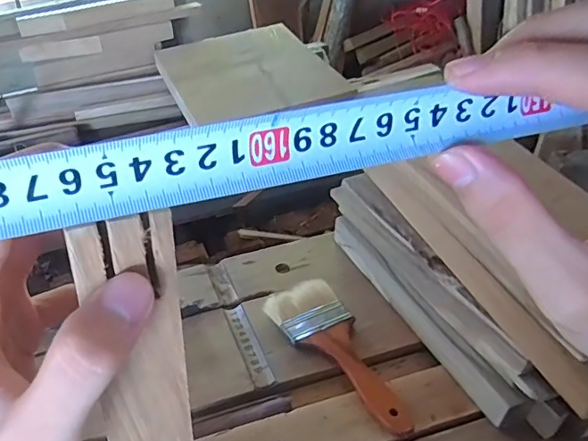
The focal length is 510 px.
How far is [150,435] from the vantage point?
0.170 meters

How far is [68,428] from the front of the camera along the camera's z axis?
0.402 ft

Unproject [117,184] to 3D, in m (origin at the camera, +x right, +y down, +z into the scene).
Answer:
(-0.050, -0.010, 0.138)

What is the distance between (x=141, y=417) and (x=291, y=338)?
14.38 inches

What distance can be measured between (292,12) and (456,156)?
2742 mm

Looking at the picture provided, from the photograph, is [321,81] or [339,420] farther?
[321,81]

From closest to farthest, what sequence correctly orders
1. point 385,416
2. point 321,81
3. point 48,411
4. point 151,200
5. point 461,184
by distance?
point 48,411 → point 151,200 → point 461,184 → point 385,416 → point 321,81

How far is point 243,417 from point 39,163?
15.27 inches

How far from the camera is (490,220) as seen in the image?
17.9 cm

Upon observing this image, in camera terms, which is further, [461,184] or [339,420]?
[339,420]

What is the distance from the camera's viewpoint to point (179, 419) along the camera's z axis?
17.3 cm

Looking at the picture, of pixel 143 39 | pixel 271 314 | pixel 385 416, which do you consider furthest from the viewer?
pixel 143 39

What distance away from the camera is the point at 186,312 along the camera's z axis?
0.546m

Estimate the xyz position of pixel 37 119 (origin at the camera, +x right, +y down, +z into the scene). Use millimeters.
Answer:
(-539, -215, 997)

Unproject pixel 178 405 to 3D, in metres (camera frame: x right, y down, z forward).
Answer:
(-0.041, 0.065, 0.171)

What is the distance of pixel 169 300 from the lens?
0.503 feet

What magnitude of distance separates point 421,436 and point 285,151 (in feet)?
1.245

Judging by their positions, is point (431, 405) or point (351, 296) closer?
point (431, 405)

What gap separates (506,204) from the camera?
175 millimetres

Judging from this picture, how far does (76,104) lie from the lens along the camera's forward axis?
1.025 m

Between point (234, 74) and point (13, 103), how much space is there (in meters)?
0.471

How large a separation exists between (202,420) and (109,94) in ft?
2.679

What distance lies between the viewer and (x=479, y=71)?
0.534 feet
